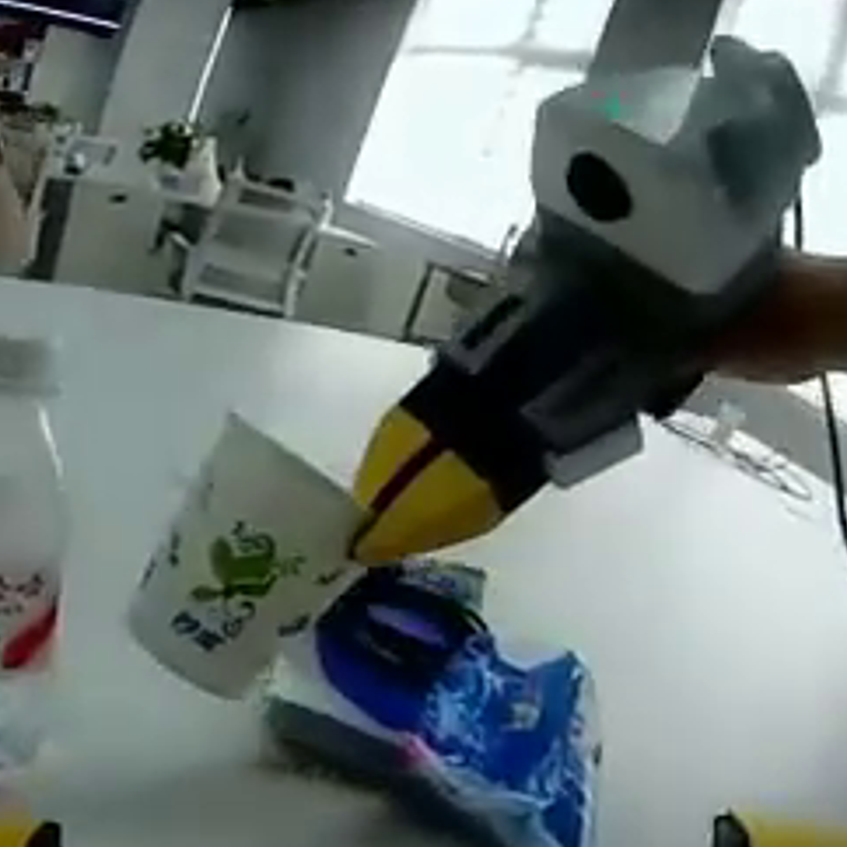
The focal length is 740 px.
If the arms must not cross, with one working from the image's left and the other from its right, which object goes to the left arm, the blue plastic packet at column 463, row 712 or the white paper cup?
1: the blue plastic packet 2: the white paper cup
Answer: 2: the white paper cup
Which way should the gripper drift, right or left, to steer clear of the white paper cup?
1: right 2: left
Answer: 1: right
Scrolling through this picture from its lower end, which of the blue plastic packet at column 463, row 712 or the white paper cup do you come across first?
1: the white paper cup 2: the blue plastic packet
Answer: 2: the blue plastic packet
